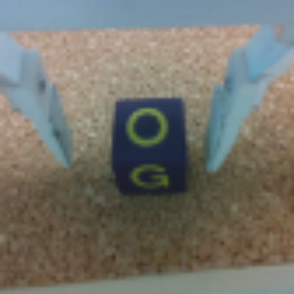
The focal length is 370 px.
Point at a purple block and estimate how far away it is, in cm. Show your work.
Location: (155, 148)
Edges: (148, 99), (148, 190)
Apparent size = 190 - 99 = 91 px
Real size ≈ 4.3 cm
Distance from the camera = focal length · real size / apparent size = 370 · 4.3 / 91 = 17.5 cm
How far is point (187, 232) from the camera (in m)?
0.177
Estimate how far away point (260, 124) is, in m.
0.206
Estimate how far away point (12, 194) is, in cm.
19.3
